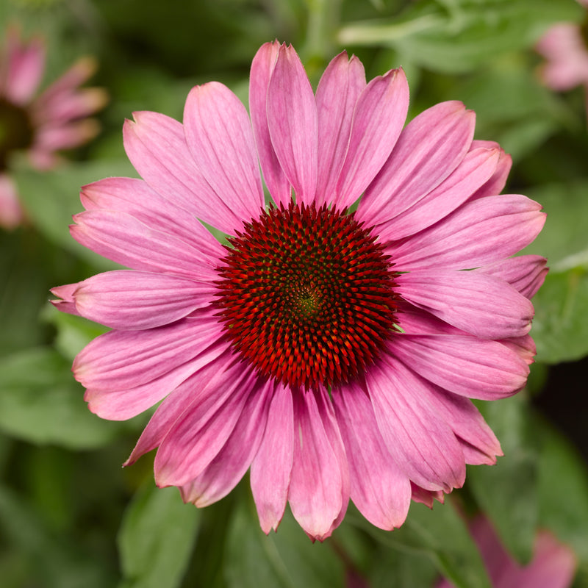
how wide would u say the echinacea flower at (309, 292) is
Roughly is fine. 3 inches
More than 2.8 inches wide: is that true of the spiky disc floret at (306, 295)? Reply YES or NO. NO
